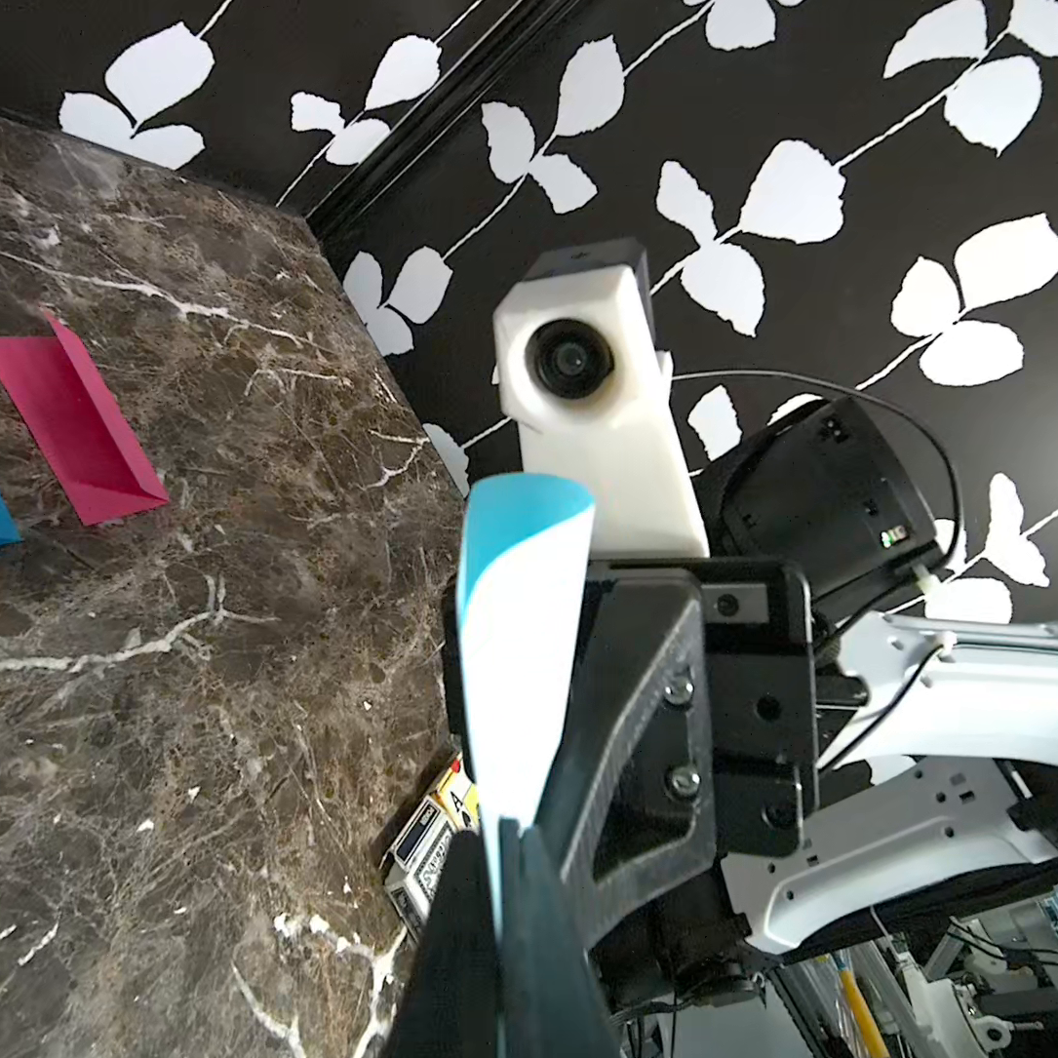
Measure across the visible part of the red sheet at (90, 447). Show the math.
Real size ≈ 11.9 cm
Opposite edges: (27, 338), (130, 515)
Apparent size = √((130 − 27)² + (515 − 338)²) = 205 px
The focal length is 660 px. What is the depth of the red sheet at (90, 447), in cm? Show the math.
Depth = focal length × real size ÷ apparent size = 660 × 11.9 ÷ 205 = 38.3 cm
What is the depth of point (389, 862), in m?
0.423
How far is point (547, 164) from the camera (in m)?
0.779
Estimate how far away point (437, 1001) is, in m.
0.065
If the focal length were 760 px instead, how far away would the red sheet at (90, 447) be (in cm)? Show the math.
Depth = focal length × real size ÷ apparent size = 760 × 11.9 ÷ 205 = 44.1 cm
